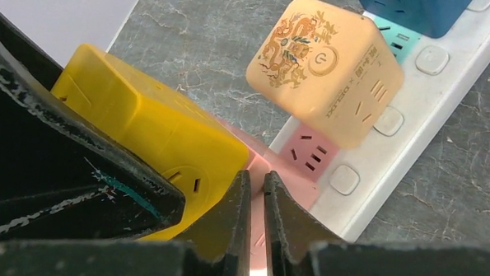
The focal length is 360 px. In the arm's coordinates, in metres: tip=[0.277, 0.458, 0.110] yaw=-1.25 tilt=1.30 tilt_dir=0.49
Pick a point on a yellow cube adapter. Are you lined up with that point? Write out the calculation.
Yellow cube adapter: at (149, 118)
Spot straight below the gripper: (258, 178)
Offset right in the picture ≈ -0.005 m
Offset up in the picture ≈ 0.008 m
Picture right, in the arm's axes = (cos(yaw), sin(yaw)) = (cos(-1.25), sin(-1.25)) = (0.315, -0.949)
Picture up, in the arm's axes = (-sin(yaw), cos(yaw)) = (0.949, 0.315)
Move = offset right × picture right + offset up × picture up = -0.005 × (0.315, -0.949) + 0.008 × (0.949, 0.315) = (0.006, 0.007) m
Goal = tip + move = (0.277, 0.458) + (0.006, 0.007) = (0.283, 0.465) m
Length of the move = √(0.006² + 0.007²) = 0.009 m
Lined up (within 0.02 m)? 0.009 < 0.02, so yes
